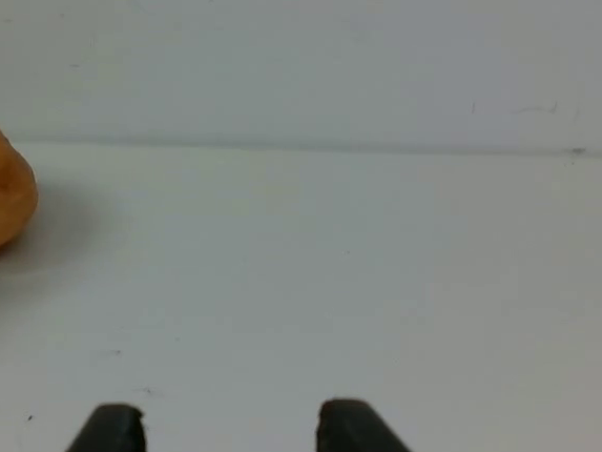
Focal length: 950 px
From the lens, point (495, 232) is about 51.0 cm away.
Seen from the camera, of point (293, 239) and point (105, 73) the further one is point (105, 73).
Point (293, 239) and point (105, 73) are 17.7 cm apart.
Along the camera's viewing axis, point (182, 19) is 56.2 cm out.
Point (87, 137) lies at roughly 60.9 cm from the camera.
The camera sees point (402, 68) at a depth of 57.4 cm.
The distance of point (402, 68) from point (87, 137) is about 20.4 cm.
The 3D distance between point (182, 19) and point (495, 232) comes to 21.9 cm.
